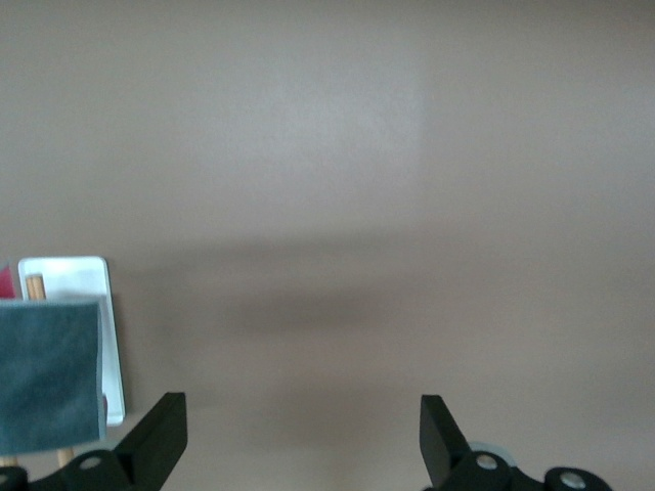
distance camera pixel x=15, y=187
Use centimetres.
49.5 cm from the camera.
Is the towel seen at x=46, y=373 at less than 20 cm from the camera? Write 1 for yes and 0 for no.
0
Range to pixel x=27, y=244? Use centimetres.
About 50.9 cm.
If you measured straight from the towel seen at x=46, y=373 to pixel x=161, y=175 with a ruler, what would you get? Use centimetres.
About 25.9 cm apart.
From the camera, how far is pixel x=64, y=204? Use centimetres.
About 50.3 cm.
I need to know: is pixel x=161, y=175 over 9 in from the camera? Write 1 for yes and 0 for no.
1
